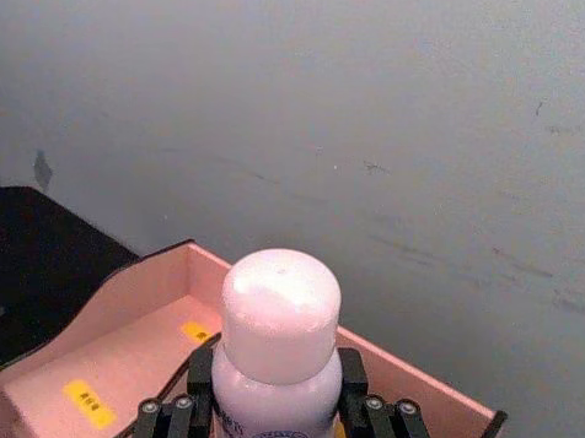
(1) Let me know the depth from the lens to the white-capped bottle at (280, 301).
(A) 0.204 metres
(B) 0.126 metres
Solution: B
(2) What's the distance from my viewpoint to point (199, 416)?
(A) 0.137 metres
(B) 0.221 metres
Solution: A
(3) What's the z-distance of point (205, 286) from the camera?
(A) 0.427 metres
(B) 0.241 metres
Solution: A
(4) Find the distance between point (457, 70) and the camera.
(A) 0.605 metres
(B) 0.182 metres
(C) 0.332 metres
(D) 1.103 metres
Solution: C
